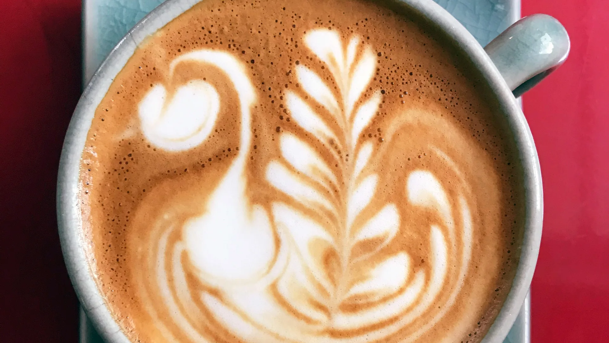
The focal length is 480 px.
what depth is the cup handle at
9.8 cm

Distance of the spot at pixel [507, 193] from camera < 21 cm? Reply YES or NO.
YES

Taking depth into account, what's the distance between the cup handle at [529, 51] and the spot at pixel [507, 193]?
3.0 cm

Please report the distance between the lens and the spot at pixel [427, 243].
10.5 cm

